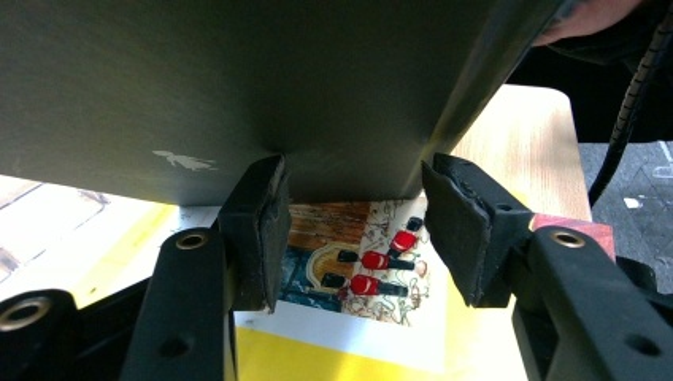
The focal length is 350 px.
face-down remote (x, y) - Face-down remote not visible.
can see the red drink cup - 0.
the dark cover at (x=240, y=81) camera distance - 75 mm.
